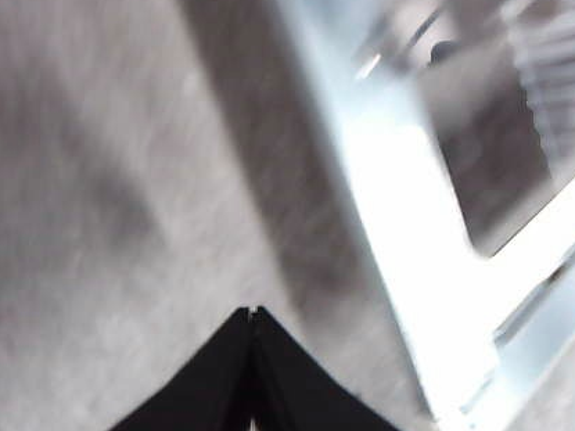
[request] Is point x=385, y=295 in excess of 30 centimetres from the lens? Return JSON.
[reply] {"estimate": false}
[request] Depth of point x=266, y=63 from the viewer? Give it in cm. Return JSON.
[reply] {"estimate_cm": 18.0}
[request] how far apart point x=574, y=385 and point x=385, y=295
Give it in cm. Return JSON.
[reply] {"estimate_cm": 21.0}
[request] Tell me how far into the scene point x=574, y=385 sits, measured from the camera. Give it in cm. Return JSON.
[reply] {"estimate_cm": 31.0}
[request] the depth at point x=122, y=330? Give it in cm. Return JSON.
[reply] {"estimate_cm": 15.2}
